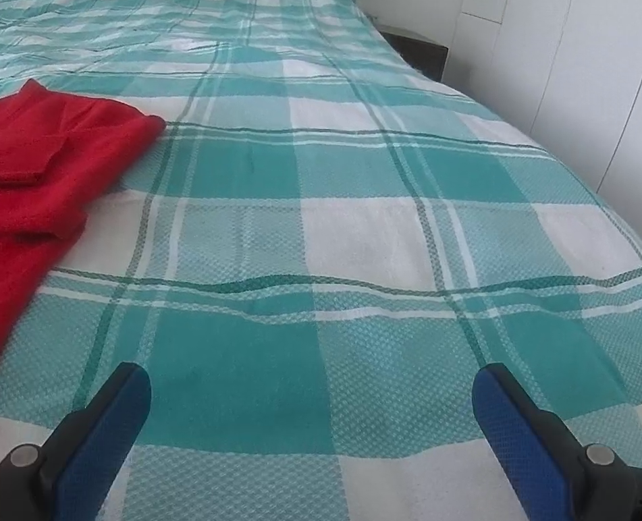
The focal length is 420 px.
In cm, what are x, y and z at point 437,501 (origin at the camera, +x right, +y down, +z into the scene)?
(4.1, 8.4, 12.4)

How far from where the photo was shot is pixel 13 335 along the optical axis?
0.142m

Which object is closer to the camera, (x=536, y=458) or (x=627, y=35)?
(x=536, y=458)

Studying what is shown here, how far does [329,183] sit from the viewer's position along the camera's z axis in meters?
0.280

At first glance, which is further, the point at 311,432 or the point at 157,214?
the point at 157,214

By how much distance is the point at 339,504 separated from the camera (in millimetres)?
119

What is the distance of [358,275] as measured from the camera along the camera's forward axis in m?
0.220

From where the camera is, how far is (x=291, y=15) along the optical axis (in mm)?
1026

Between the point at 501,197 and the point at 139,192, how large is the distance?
0.254 meters

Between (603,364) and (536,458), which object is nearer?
(536,458)

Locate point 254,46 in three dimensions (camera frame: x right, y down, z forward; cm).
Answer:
(-10.7, -35.2, 61.6)

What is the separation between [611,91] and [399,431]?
3.904ft

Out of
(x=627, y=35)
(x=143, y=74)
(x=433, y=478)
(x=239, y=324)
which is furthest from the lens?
(x=627, y=35)

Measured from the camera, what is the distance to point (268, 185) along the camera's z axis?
0.885ft

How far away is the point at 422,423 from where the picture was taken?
0.150 metres

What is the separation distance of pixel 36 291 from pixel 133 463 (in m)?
0.103

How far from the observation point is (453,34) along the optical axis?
172.4cm

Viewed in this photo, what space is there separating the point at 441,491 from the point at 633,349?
0.168m

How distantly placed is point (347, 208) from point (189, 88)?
260mm

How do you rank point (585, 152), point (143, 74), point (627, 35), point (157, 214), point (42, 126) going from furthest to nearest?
point (585, 152), point (627, 35), point (143, 74), point (42, 126), point (157, 214)

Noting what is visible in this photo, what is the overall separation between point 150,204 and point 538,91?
1.383 m

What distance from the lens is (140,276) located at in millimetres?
191

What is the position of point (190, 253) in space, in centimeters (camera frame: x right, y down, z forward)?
(-6.9, -0.4, 21.3)
